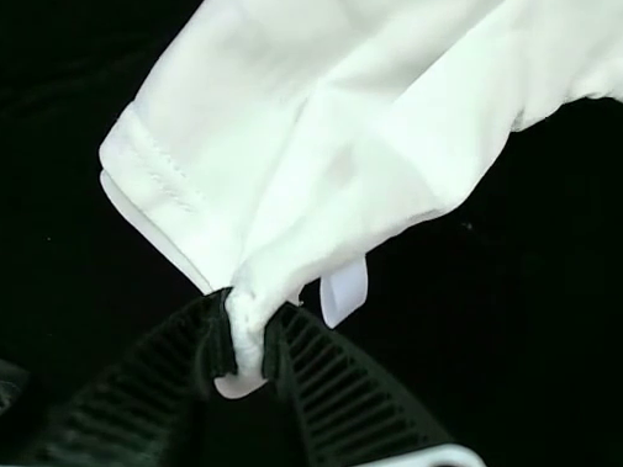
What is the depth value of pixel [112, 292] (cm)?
21.9

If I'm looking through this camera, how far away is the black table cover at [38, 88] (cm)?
19.7

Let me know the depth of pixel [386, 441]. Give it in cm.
8.7

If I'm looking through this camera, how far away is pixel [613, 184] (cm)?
20.9

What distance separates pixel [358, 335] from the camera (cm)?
22.4

